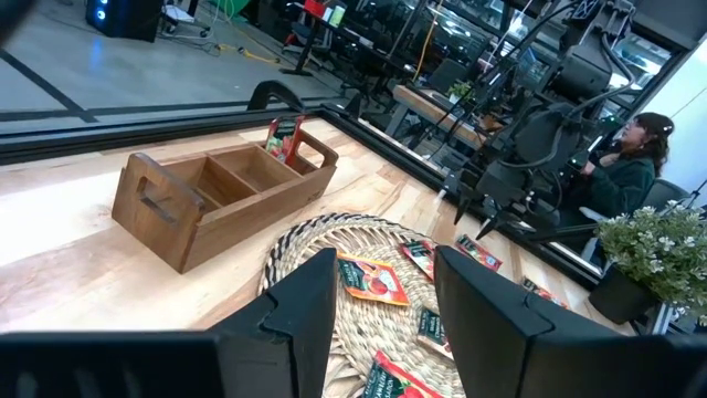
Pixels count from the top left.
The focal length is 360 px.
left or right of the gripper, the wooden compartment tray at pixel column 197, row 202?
Left.
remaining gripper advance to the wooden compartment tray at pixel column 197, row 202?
142 millimetres.
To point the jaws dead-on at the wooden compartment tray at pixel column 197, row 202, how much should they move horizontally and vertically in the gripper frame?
Left: 123 millimetres; down: 31 millimetres.
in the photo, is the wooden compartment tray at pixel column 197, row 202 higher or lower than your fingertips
Higher.
